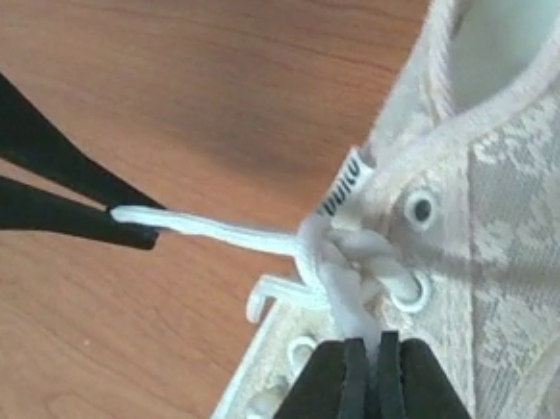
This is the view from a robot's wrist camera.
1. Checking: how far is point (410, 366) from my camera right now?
85 millimetres
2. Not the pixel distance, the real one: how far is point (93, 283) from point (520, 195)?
227 millimetres
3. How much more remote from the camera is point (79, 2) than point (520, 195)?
259 millimetres
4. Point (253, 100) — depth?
293 millimetres
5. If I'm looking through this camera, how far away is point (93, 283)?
330 millimetres
